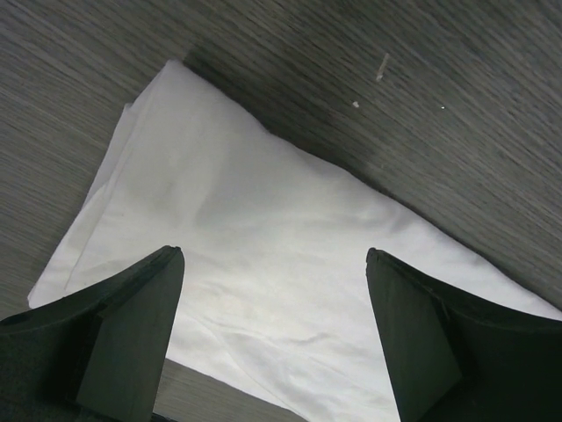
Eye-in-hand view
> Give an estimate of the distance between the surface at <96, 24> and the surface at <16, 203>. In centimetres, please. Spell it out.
eleven centimetres
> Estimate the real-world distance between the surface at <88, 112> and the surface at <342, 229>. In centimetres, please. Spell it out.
fourteen centimetres
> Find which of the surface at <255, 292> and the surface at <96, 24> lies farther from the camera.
the surface at <255, 292>
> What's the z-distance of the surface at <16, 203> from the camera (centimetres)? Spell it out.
nineteen centimetres
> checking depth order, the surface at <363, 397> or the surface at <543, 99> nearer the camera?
the surface at <543, 99>
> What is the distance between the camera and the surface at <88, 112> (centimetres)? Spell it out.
sixteen centimetres
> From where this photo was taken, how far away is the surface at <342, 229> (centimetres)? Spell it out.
eighteen centimetres
